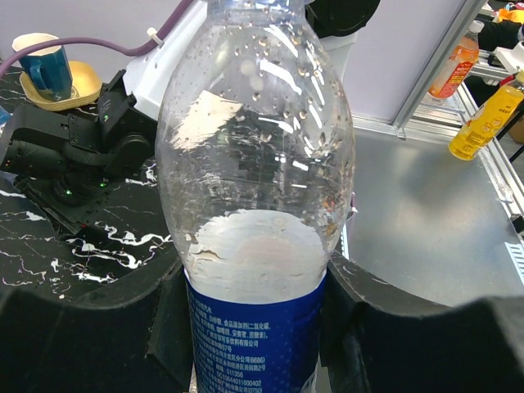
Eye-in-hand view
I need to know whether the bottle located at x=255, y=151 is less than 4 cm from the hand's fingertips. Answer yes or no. no
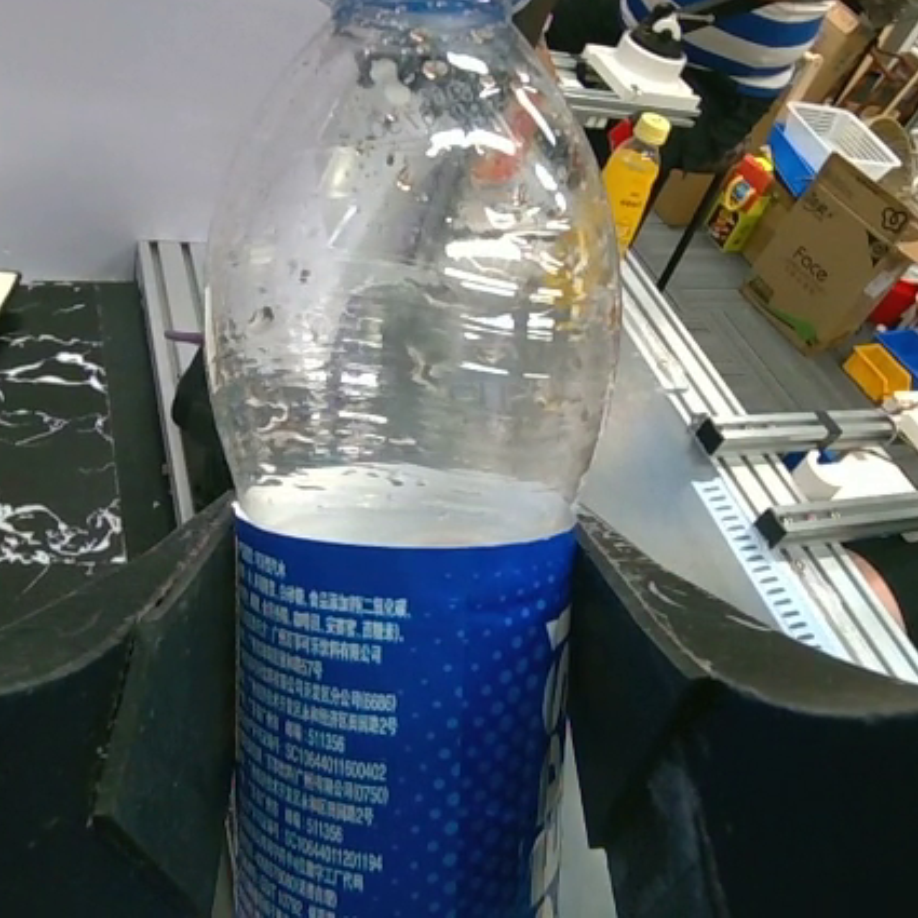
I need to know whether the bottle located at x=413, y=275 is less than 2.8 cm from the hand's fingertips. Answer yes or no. no
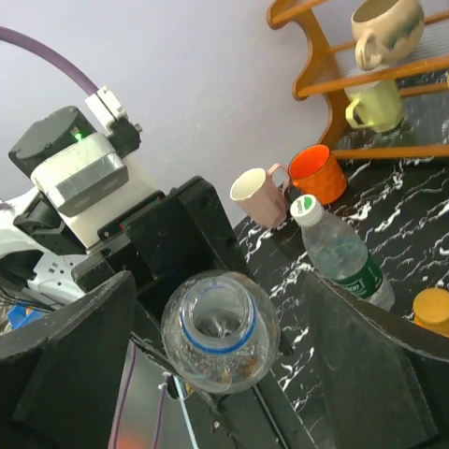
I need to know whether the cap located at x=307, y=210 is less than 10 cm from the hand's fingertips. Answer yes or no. no
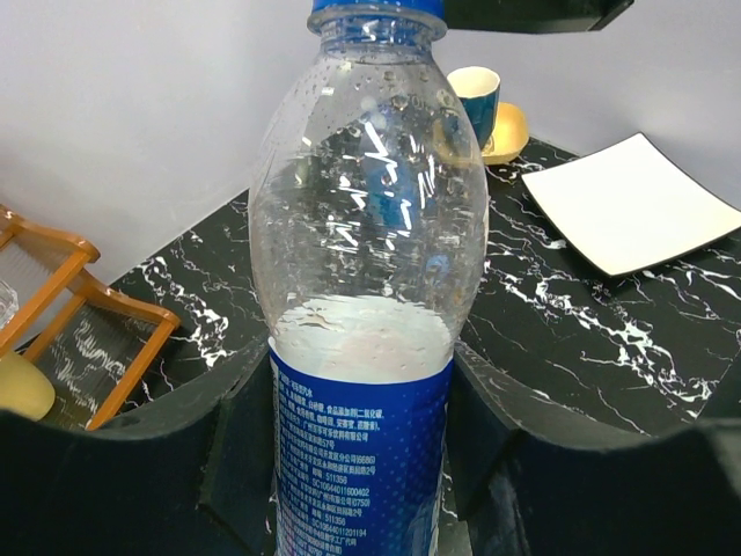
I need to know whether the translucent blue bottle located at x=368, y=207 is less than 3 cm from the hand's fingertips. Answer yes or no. no
